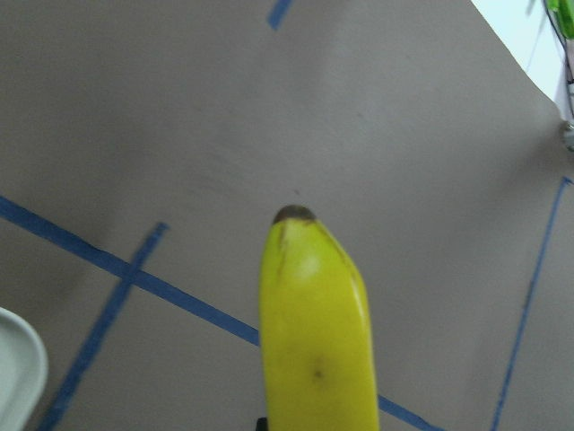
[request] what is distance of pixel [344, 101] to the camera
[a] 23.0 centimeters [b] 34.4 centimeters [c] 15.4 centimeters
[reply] b
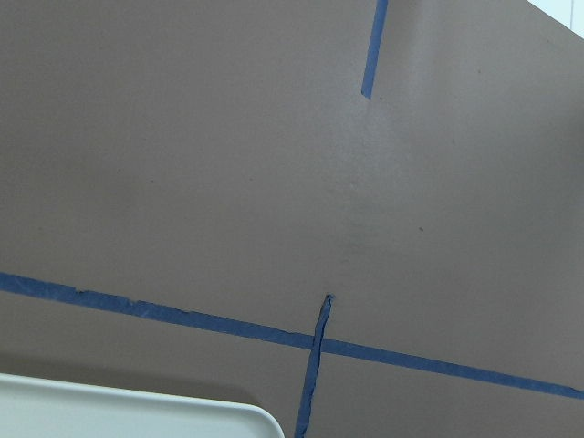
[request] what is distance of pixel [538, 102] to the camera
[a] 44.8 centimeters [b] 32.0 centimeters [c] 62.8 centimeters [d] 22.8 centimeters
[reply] a
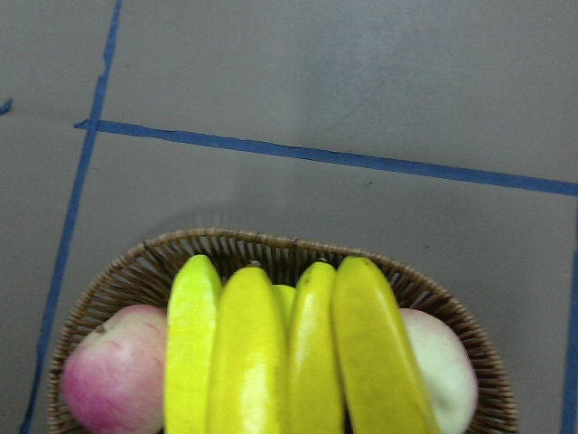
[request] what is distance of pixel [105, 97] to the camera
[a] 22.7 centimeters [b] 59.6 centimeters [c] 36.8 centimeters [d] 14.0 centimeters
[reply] c
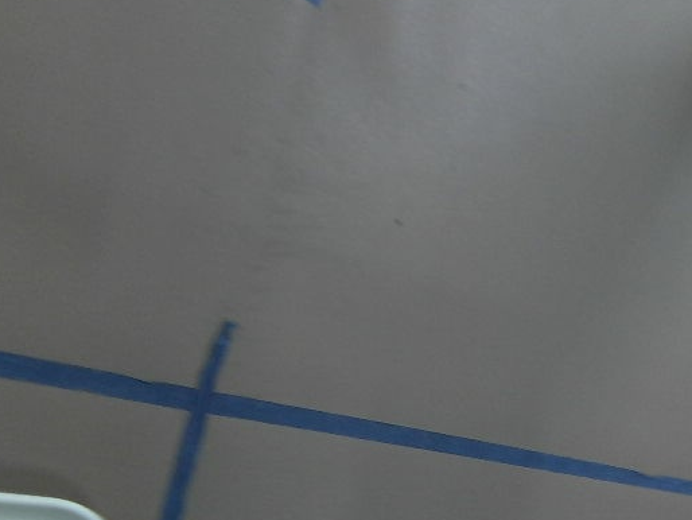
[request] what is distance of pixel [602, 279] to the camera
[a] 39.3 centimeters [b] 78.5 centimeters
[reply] a
